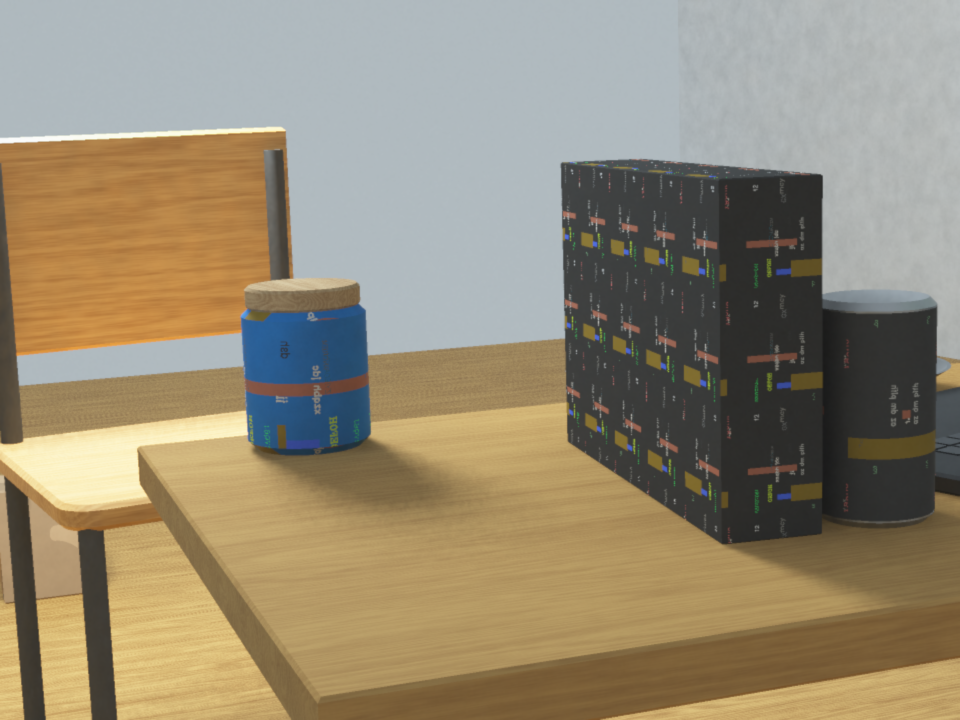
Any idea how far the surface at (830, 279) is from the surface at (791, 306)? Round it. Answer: 195 inches
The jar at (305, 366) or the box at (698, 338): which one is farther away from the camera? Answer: the jar
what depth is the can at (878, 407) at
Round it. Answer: 33 inches
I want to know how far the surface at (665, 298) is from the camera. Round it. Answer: 35 inches
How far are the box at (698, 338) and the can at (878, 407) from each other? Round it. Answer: 4 inches
